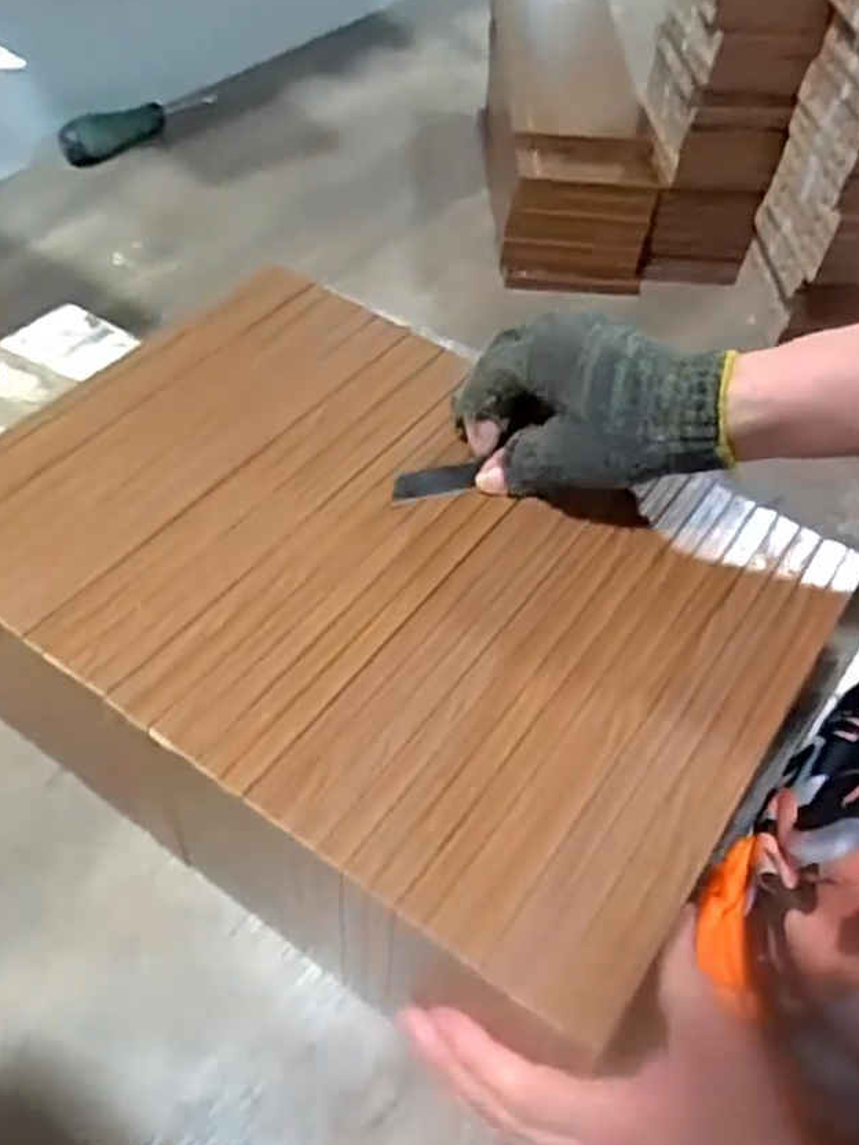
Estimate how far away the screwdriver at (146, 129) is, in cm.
86.6
